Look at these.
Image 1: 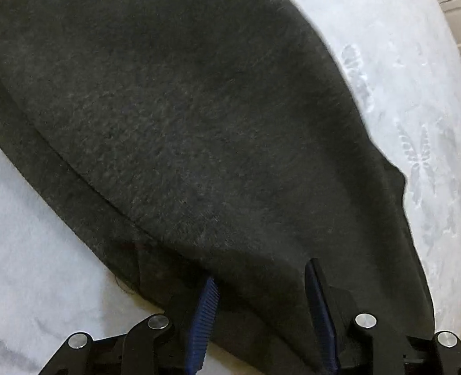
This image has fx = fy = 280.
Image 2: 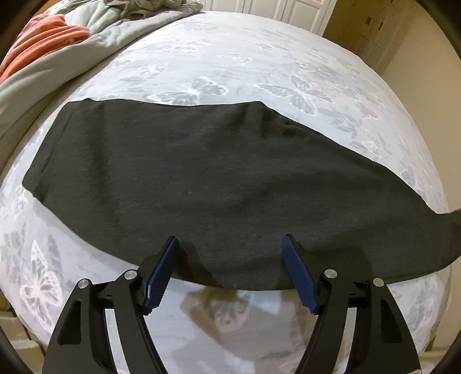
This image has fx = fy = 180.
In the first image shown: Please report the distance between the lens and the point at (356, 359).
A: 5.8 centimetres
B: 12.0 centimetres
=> A
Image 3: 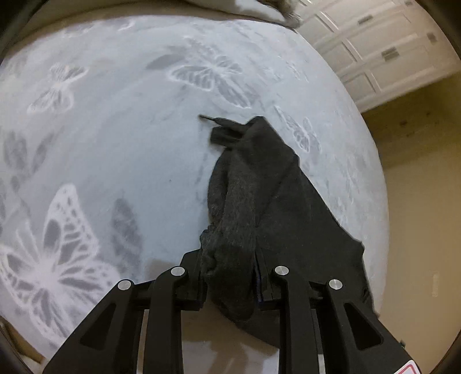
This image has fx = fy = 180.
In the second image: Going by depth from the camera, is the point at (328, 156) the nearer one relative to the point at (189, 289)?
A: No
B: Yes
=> A
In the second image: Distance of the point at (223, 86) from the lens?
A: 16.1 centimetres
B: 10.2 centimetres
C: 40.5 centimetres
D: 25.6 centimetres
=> D
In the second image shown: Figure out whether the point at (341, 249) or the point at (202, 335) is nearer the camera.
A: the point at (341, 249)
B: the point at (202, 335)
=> B
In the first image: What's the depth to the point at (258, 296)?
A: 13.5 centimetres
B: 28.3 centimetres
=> A
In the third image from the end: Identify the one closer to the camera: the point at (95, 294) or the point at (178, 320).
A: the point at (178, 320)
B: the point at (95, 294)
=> A
